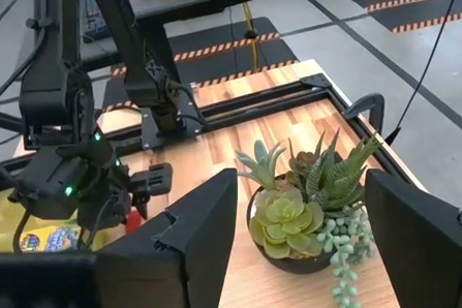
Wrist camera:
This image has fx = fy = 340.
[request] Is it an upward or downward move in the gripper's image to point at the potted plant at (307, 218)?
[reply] down
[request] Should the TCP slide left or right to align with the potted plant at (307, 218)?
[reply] right
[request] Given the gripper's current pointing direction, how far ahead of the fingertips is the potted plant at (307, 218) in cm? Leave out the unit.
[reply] 15.8
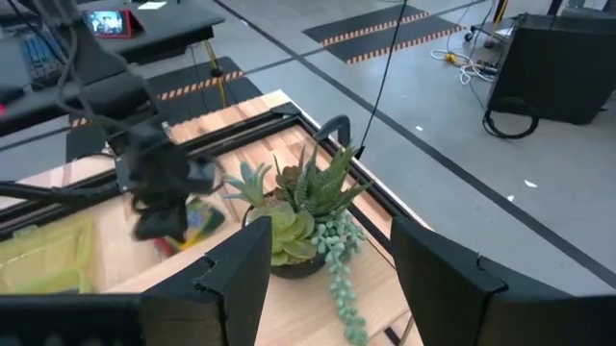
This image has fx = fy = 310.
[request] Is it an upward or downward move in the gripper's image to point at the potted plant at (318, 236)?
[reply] down
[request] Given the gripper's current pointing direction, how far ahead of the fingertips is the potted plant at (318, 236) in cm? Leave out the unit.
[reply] 17.0
